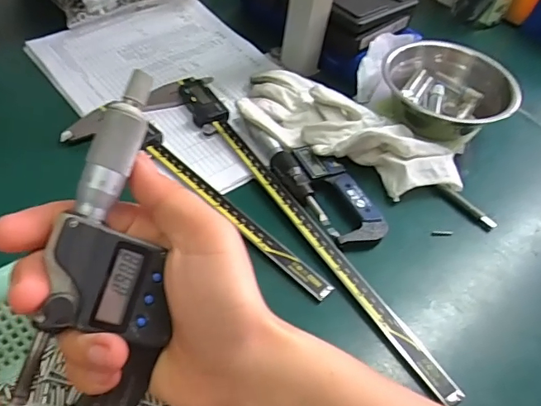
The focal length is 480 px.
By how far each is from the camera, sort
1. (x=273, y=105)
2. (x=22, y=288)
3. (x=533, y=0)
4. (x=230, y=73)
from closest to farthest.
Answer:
1. (x=22, y=288)
2. (x=273, y=105)
3. (x=230, y=73)
4. (x=533, y=0)

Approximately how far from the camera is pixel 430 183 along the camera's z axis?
432 mm

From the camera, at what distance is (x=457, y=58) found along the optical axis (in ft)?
1.56

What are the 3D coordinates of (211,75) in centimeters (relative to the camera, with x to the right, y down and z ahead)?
(-6.2, -13.3, 51.5)

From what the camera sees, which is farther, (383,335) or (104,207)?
(383,335)

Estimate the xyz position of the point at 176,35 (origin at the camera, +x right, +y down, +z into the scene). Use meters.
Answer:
(-0.108, -0.189, 0.557)

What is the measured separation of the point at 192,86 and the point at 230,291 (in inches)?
13.44

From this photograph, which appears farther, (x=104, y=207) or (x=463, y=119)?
(x=463, y=119)

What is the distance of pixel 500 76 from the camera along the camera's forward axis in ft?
1.51

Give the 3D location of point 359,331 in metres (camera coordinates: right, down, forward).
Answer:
(0.065, 0.094, 0.350)

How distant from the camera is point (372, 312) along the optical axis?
1.170 feet

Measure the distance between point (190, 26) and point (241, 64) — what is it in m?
0.09

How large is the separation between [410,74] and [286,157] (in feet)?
0.57

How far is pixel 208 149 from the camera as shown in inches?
17.73

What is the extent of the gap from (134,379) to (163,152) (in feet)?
0.88

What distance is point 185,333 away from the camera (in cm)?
19.0

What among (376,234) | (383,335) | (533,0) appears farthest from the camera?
(533,0)

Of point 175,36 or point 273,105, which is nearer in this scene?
point 273,105

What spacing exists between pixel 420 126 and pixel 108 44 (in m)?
0.34

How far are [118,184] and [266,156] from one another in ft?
0.83

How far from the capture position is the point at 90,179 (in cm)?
19.0

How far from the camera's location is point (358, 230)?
1.311ft

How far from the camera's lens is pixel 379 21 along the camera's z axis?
492 mm
